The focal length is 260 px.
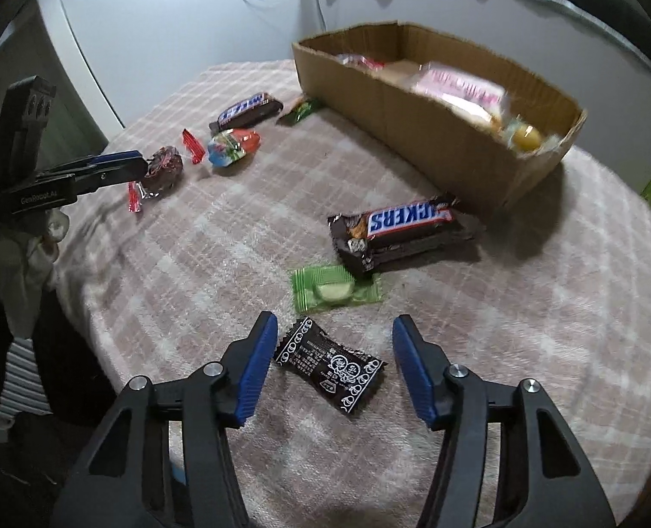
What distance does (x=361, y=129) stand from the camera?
207mm

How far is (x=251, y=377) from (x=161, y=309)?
10.7cm

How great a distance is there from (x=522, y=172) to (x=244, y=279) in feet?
0.539

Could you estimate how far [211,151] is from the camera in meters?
0.198

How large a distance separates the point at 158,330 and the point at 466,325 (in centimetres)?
18.1

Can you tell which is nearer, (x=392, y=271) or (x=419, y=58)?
(x=392, y=271)

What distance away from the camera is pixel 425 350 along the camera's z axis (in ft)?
0.285

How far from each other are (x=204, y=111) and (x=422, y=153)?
28.3 centimetres

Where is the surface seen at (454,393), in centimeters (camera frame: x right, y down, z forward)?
(3.9, 4.0, 6.7)

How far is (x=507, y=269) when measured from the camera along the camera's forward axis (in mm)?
132

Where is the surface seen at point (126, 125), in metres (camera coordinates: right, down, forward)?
(-0.368, -0.247, 0.333)

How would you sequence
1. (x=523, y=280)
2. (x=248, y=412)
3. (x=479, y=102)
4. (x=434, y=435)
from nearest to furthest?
1. (x=248, y=412)
2. (x=434, y=435)
3. (x=523, y=280)
4. (x=479, y=102)

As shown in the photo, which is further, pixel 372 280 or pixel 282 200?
pixel 282 200

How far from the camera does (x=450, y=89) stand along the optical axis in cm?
15.5

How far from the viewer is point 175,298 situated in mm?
152

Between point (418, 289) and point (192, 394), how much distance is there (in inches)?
4.59

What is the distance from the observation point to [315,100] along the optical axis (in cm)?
23.3

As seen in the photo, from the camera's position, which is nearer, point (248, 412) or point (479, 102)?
point (248, 412)

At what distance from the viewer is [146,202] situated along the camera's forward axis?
20.3cm

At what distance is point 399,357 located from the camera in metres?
0.103

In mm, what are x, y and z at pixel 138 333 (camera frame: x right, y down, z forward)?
(-127, 49, 143)

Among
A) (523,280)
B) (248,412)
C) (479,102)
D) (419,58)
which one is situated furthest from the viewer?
(419,58)

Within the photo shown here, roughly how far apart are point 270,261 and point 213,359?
67mm
